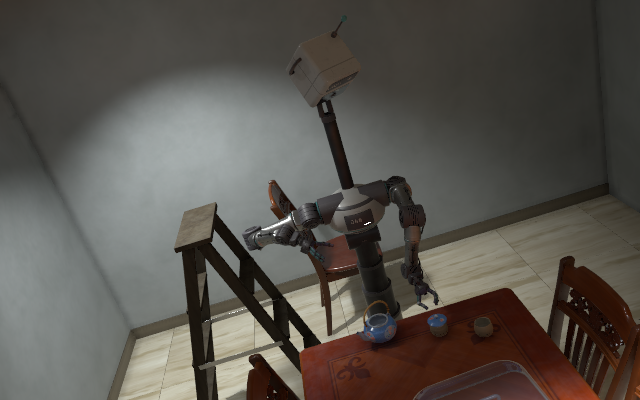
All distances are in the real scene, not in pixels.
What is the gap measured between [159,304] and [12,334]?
132.0 centimetres

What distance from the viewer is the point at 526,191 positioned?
12.652 ft

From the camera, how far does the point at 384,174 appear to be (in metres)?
3.685

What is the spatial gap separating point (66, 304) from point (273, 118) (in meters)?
1.636

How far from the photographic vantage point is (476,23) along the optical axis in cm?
336.9

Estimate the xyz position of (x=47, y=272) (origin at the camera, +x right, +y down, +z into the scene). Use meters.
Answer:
(-1.518, 0.404, 3.069)

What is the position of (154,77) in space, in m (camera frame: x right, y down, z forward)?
(-0.985, -0.729, 3.278)

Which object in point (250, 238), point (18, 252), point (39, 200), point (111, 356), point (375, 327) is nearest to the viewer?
point (375, 327)

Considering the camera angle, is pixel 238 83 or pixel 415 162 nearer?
pixel 238 83

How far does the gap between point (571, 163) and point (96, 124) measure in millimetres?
3139

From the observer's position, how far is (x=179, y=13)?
3.157 metres

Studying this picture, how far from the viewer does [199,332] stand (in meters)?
2.464

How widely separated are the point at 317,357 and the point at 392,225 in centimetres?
189.5

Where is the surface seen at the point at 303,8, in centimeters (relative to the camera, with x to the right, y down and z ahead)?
(-9.7, -112.0, 322.3)

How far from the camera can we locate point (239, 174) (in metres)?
3.571

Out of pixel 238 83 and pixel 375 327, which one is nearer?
pixel 375 327

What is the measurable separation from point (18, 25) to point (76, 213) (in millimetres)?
1167

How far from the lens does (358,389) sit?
1860mm

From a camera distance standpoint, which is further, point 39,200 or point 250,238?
point 39,200

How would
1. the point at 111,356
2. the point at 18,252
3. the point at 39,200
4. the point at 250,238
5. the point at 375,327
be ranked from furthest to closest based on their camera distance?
the point at 111,356, the point at 39,200, the point at 18,252, the point at 250,238, the point at 375,327

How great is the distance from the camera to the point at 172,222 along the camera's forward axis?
364.7 centimetres

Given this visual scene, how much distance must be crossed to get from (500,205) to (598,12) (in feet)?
4.471

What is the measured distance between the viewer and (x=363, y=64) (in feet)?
11.115
